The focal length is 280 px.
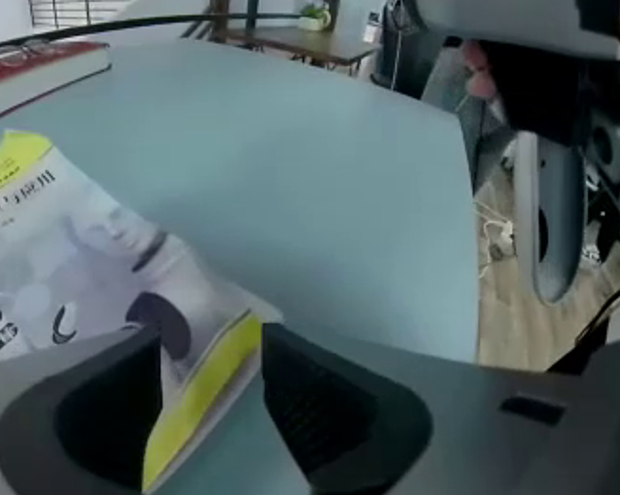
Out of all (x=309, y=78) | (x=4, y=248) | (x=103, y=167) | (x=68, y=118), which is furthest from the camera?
(x=309, y=78)

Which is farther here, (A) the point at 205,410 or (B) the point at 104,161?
(B) the point at 104,161

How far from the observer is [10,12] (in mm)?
2220

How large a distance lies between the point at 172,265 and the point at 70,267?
0.06 m

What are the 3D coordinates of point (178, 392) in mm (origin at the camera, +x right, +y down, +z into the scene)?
(-49, 62, 105)

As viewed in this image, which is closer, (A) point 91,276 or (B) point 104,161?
(A) point 91,276

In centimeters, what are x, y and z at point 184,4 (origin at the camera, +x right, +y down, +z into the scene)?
(-112.8, -250.8, 206.9)

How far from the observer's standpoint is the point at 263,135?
29.4 centimetres

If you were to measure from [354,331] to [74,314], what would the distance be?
0.14m

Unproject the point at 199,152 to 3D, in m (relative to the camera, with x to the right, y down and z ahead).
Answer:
(-0.100, -0.089, 0.241)

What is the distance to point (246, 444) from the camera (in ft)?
0.36

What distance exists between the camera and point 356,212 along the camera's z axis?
23.9cm

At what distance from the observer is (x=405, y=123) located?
1.444 feet

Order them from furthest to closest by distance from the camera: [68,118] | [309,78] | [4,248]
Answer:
[309,78] → [68,118] → [4,248]

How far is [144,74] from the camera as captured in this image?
1.191ft

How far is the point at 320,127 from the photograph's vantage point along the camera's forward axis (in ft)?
1.13

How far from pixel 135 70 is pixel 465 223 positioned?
0.54m

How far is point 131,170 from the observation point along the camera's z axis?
196 millimetres

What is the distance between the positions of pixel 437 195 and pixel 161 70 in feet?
1.53

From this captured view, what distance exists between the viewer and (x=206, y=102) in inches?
12.70

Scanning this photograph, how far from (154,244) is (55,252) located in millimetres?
57

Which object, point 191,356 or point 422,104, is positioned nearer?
point 191,356

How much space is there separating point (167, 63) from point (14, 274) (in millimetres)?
517
